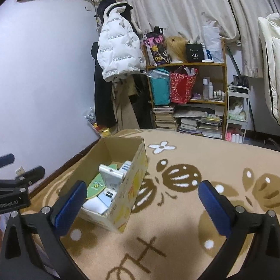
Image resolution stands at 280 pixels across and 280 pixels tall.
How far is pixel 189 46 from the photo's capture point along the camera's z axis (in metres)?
0.81

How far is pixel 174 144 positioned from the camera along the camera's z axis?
1.688 feet

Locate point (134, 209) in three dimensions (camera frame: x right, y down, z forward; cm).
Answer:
(-1.3, 17.3, 30.4)

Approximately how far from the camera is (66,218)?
6.6 centimetres

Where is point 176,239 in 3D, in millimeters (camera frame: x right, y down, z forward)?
(76, 209, 213)

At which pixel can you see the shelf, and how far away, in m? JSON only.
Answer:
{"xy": [186, 64], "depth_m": 0.882}

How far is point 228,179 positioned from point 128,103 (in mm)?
1065

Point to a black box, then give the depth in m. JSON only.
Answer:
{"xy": [195, 53], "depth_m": 0.816}

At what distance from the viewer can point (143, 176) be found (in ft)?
1.24

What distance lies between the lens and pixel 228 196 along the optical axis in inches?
10.40

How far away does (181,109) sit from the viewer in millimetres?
1172

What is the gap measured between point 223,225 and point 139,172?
295 millimetres

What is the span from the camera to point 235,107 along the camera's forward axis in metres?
0.88

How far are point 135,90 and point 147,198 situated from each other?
3.553 ft

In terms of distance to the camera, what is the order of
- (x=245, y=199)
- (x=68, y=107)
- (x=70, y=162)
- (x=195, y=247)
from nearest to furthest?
(x=195, y=247) → (x=245, y=199) → (x=68, y=107) → (x=70, y=162)

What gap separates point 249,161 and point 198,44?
3.097 feet

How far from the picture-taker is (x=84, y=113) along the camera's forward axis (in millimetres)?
1226

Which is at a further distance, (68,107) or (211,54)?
(68,107)

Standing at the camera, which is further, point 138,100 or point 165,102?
point 138,100
